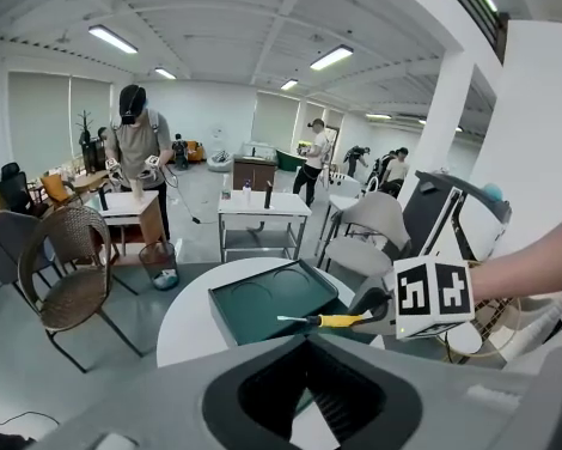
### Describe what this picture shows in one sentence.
A wide-angle view of a bright room with tables, chairs and several people, with a green tray on a round white table and an arm beside a marker-covered cube in the foreground.

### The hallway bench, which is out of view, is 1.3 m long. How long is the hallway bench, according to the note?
The hallway bench is 1.3 m long.

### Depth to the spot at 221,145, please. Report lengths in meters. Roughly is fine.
5.9m.

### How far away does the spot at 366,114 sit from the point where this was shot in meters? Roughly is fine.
5.4m.

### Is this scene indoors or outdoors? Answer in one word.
Indoors

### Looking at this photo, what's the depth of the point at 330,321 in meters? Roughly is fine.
0.3m.

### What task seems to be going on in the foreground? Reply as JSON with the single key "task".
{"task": "handling a yellow-handled tool over a green tray with a hand-held gripper"}

